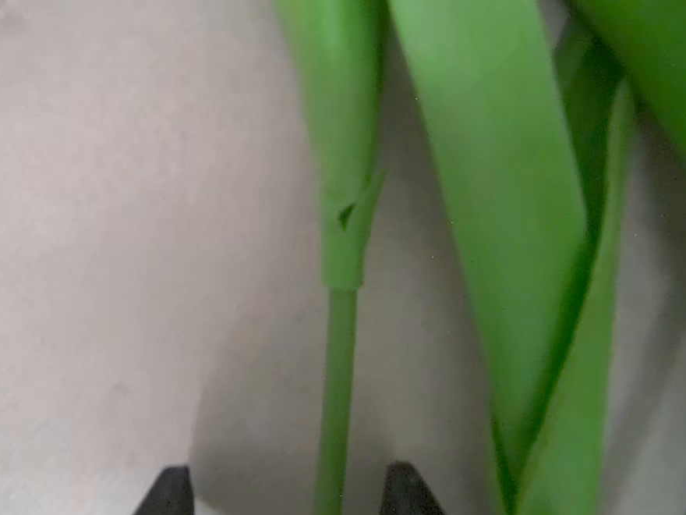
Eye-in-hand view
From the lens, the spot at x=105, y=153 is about 98 mm away.
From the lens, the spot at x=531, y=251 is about 78 mm away.
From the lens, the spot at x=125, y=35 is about 96 mm away.
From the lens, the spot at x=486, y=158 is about 74 mm away.
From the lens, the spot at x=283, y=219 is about 99 mm away.
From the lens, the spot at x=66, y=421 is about 103 mm away.
